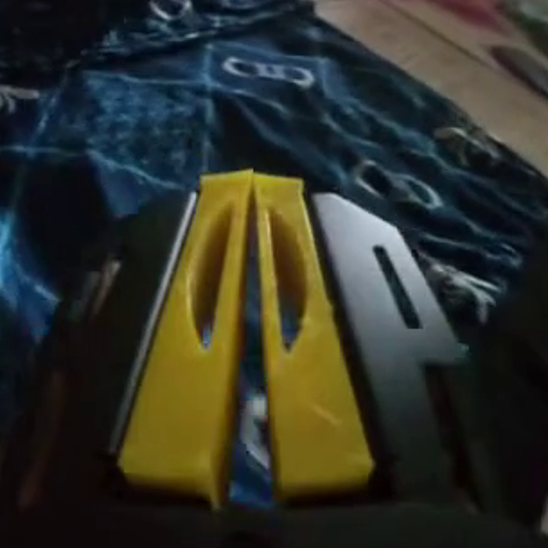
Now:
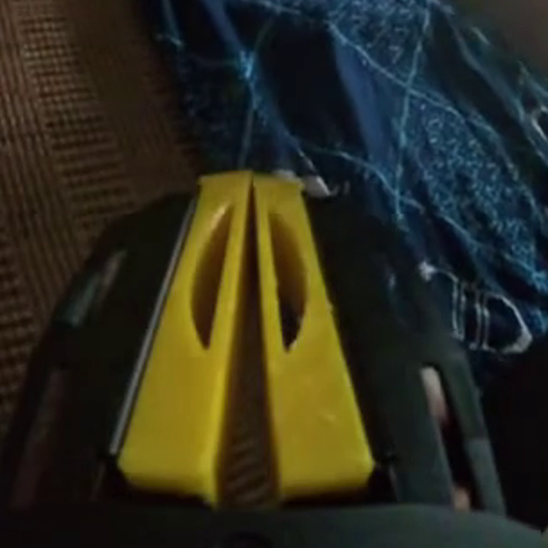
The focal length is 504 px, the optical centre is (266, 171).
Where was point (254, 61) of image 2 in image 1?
[11, 221]
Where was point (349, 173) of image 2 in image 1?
hidden
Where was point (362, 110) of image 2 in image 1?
hidden
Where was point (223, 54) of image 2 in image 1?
out of view
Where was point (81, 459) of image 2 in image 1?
on the gripper
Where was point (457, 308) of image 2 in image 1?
hidden
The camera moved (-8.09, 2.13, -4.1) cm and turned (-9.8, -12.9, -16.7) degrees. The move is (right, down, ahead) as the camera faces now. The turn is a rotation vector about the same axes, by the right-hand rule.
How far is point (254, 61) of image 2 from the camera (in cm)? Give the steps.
Match in image 1: (11, 221)
Lens distortion: too large to triangulate
Depth ~ 35.7 cm
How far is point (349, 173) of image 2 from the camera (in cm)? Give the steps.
Match in image 1: hidden, so can't triangulate
Depth ~ 32.4 cm
